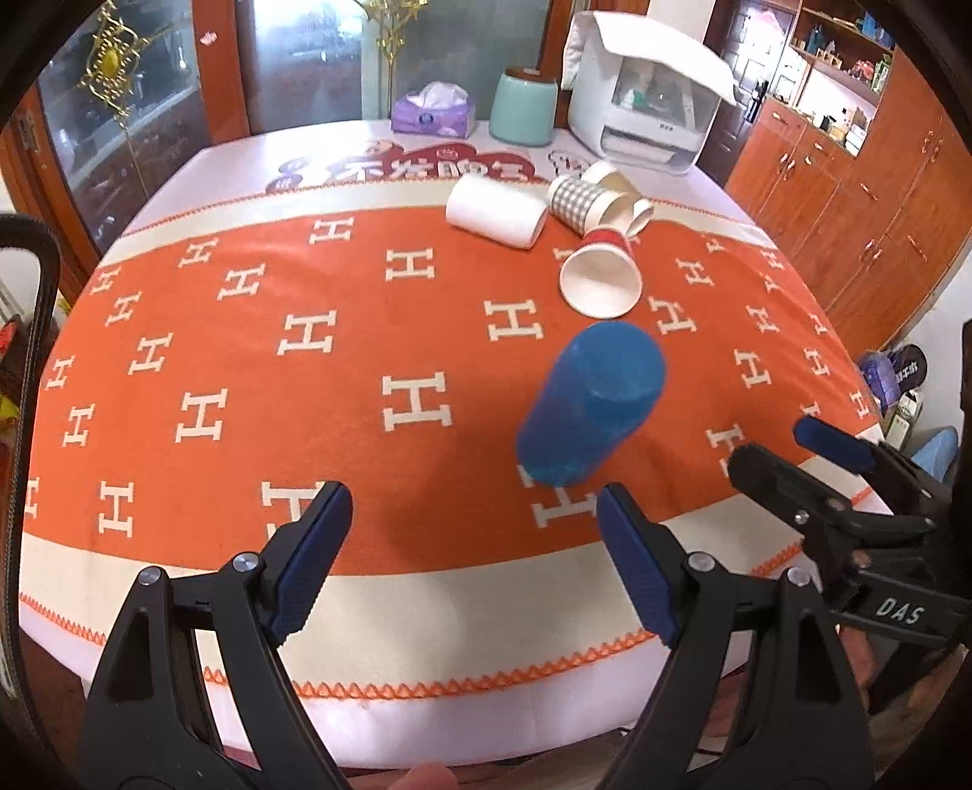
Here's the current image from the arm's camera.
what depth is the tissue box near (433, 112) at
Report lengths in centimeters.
51.0 centimeters
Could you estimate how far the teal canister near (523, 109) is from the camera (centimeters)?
49.9 centimeters
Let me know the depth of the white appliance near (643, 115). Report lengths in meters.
0.482 meters
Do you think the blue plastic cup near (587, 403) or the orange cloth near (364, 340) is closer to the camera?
the blue plastic cup
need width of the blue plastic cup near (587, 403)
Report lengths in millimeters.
54 millimeters
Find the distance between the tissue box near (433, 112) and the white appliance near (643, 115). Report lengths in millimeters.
368 millimeters
